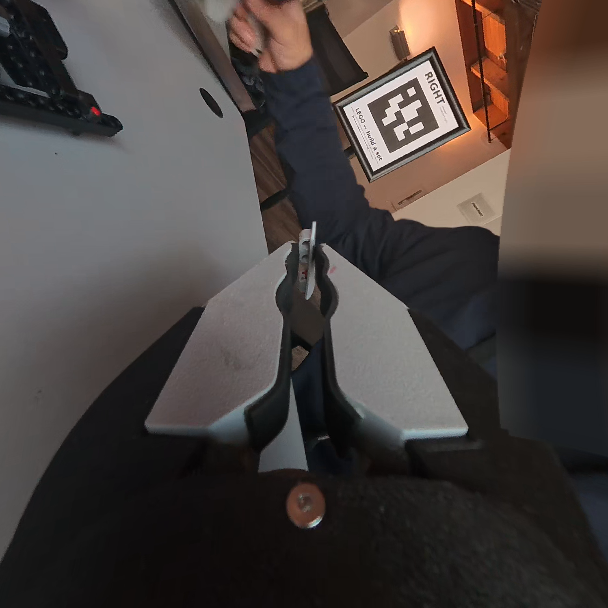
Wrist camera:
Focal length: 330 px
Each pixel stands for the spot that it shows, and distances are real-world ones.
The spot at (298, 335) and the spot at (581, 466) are 0.31 meters apart.
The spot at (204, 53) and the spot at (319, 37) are 0.91 meters apart.
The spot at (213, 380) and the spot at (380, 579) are 0.05 meters apart.
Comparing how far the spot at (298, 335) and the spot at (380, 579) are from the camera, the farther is the spot at (298, 335).
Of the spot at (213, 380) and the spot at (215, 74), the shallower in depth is the spot at (213, 380).
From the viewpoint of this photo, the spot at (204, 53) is 0.42 meters away.
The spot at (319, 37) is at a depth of 1.07 meters.
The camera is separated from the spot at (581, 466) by 0.25 meters.
